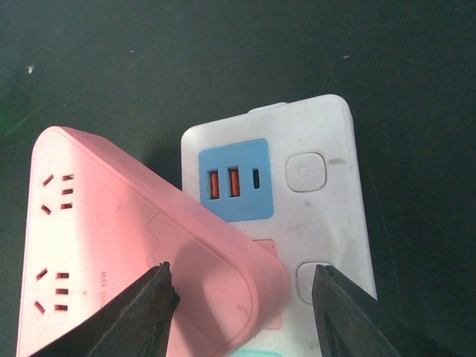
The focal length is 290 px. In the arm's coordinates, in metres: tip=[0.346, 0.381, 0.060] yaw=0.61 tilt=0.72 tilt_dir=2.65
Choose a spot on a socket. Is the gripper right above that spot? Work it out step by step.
Socket: pixel (331, 224)
Spot straight below the gripper: (243, 280)
Offset right in the image ≈ 0.027 m
Offset up in the image ≈ 0.019 m
Image right, in the arm's axes = (cos(yaw), sin(yaw)) = (cos(0.61), sin(0.61)) = (0.820, 0.573)
Image up, in the arm's axes = (-sin(yaw), cos(yaw)) = (-0.573, 0.820)
Move = offset right * image right + offset up * image up = 0.027 * (0.820, 0.573) + 0.019 * (-0.573, 0.820) = (0.011, 0.031) m
Target = tip + move = (0.346, 0.381) + (0.011, 0.031) = (0.357, 0.412) m
Distance to move = sqrt(0.011^2 + 0.031^2) = 0.033 m
Lined up (within 0.02 m)? 0.033 >= 0.02, so no
